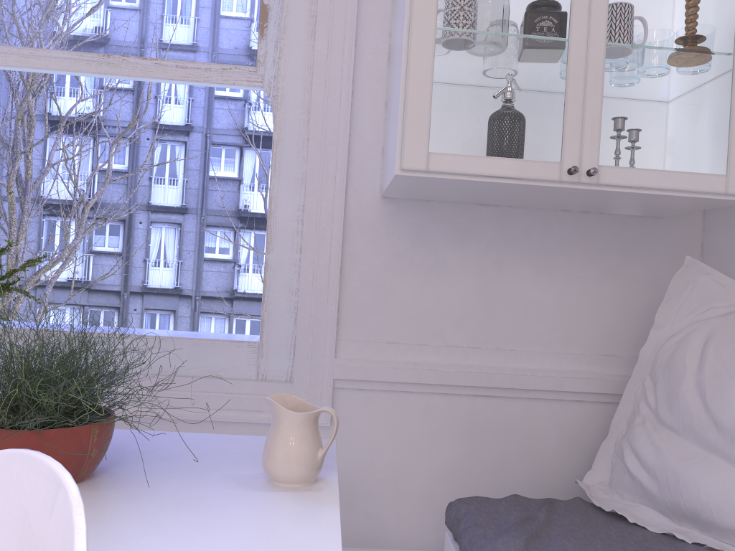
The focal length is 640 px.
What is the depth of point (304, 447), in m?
1.128
